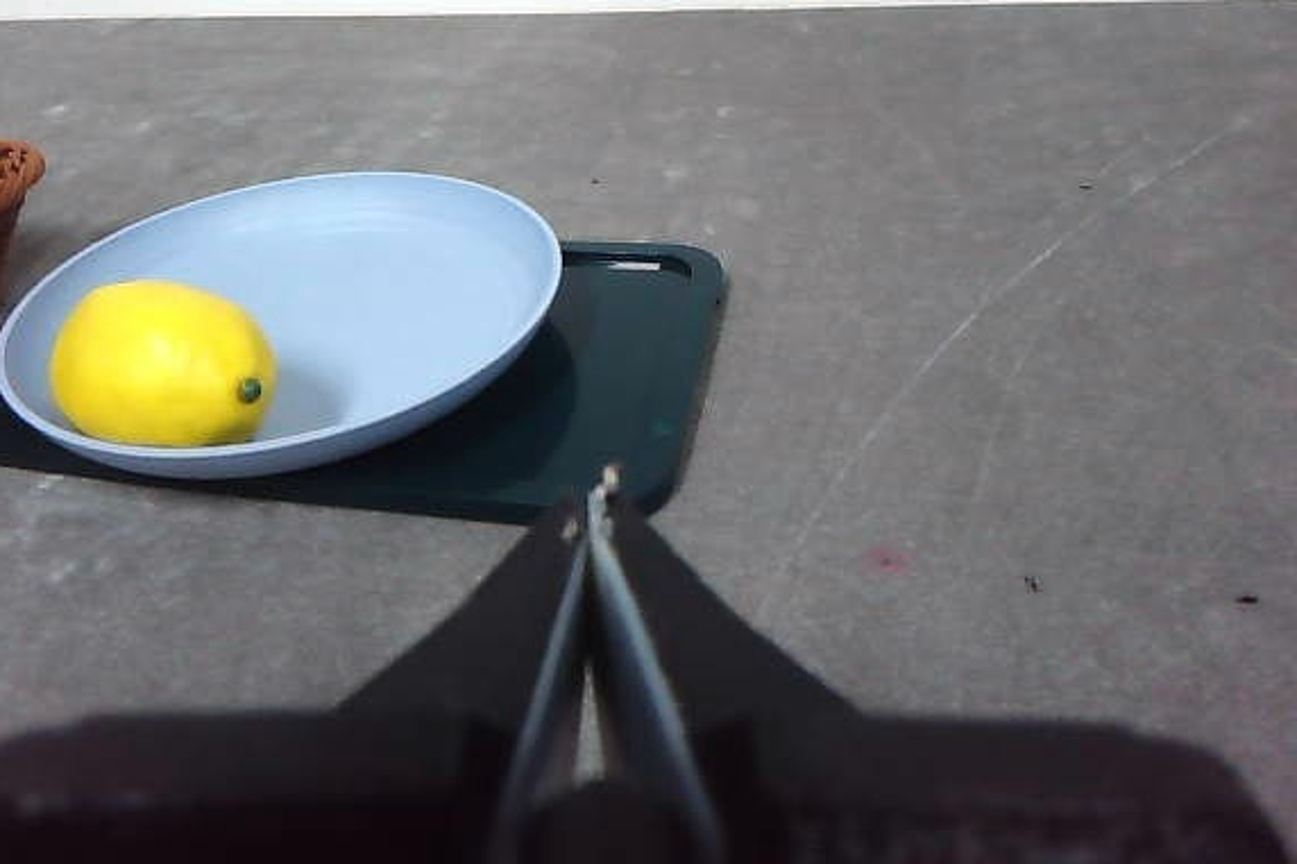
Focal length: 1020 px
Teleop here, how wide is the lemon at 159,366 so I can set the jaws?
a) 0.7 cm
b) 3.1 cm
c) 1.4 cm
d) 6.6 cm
d
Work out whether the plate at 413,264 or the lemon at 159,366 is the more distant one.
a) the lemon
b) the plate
b
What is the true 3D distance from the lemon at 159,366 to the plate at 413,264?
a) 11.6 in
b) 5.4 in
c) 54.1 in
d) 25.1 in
b
